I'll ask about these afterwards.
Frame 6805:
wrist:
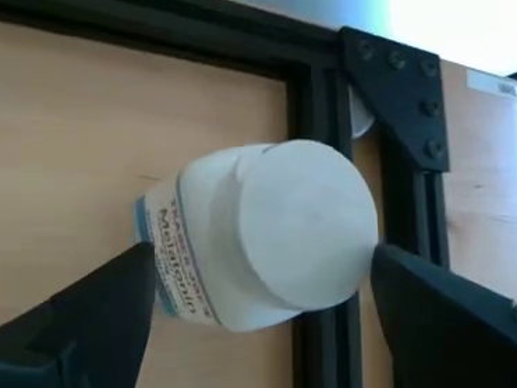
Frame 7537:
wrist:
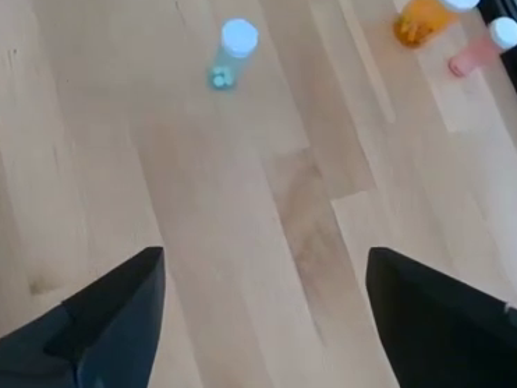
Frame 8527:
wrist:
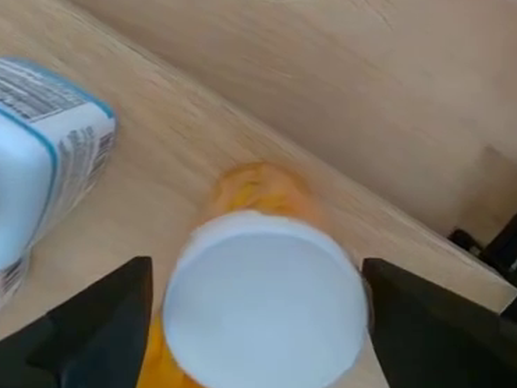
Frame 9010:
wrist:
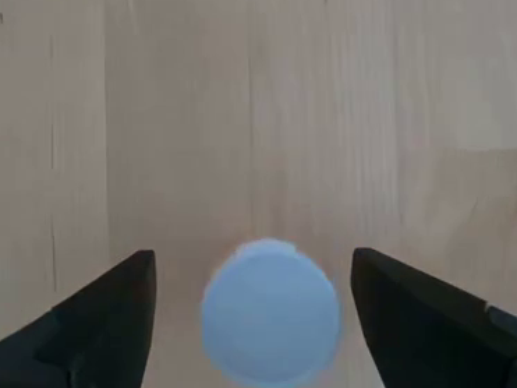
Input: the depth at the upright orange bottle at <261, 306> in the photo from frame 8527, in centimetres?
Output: 9.8
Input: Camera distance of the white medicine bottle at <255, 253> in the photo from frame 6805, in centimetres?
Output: 10.0
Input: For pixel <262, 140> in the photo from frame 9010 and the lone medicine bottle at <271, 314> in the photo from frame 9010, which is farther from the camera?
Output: pixel <262, 140> in the photo from frame 9010
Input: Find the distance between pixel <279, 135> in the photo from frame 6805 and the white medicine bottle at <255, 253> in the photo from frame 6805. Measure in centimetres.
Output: 11.6
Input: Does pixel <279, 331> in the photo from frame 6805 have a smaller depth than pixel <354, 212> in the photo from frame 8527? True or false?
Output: False
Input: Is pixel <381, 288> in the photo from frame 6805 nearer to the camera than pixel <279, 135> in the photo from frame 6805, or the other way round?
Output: pixel <381, 288> in the photo from frame 6805
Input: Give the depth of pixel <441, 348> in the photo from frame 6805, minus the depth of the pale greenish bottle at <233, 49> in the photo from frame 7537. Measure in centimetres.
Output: -23.3
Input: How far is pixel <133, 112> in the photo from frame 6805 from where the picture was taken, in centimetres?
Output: 17.5
